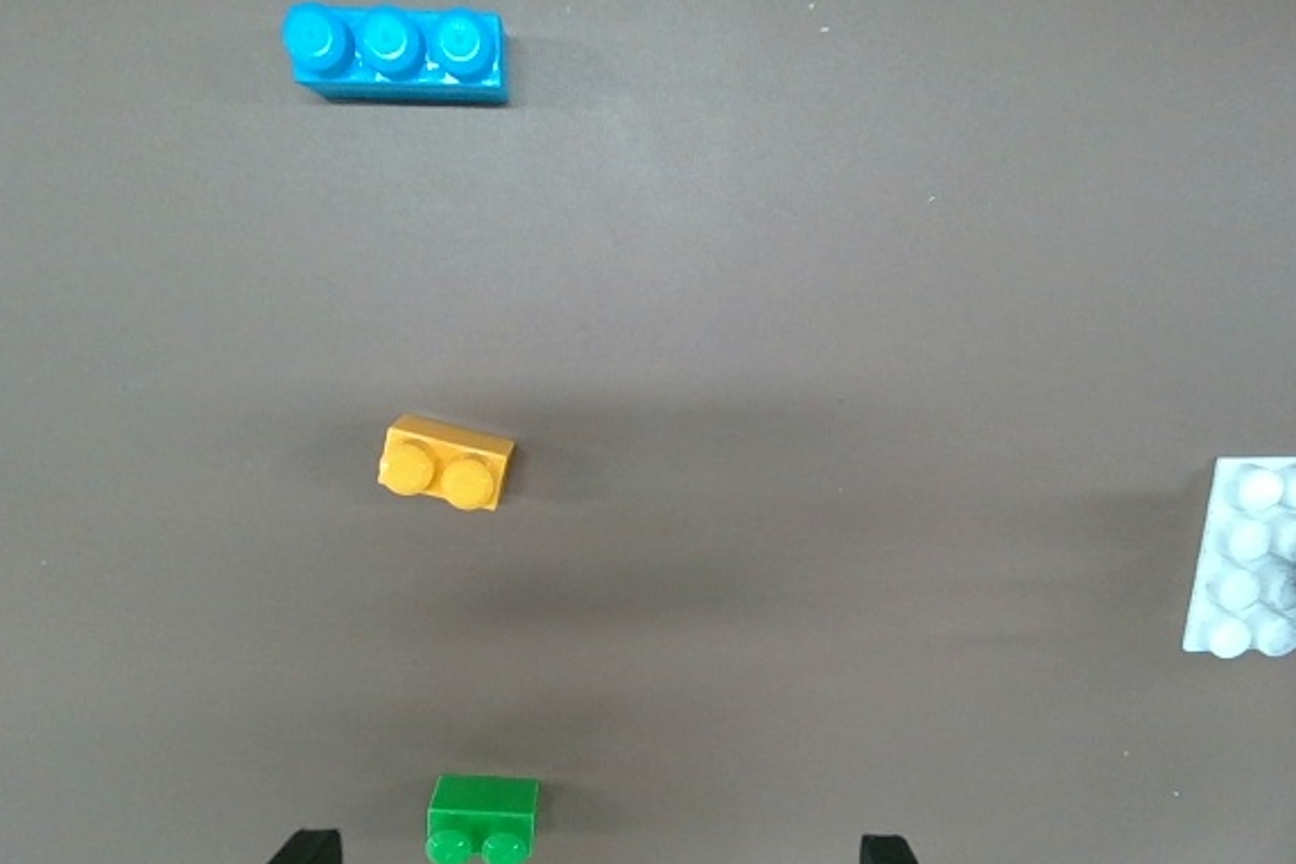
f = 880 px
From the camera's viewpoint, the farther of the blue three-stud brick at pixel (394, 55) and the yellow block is the yellow block.
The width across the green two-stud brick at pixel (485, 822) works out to 63 millimeters.
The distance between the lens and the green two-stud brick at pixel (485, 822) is 518 millimeters.
